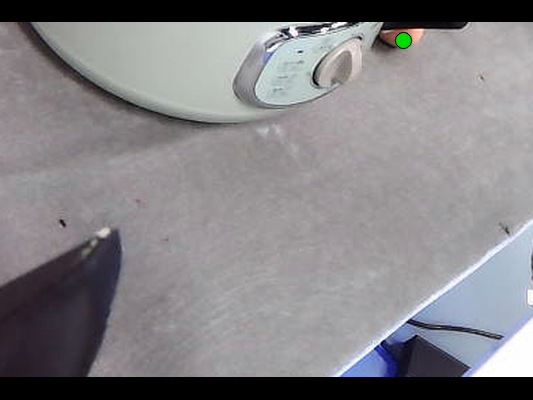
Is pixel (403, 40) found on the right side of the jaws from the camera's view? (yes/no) Yes.
